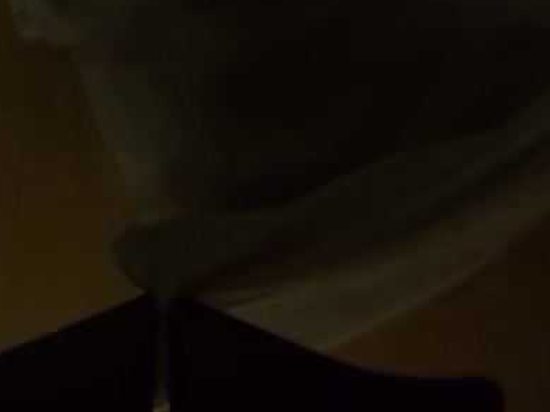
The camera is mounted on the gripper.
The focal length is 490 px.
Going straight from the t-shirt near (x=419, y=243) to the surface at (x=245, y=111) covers 79 millimetres.
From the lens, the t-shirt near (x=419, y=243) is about 174 millimetres away.
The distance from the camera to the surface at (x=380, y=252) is 171 millimetres.
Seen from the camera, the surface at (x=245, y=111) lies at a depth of 165 millimetres.
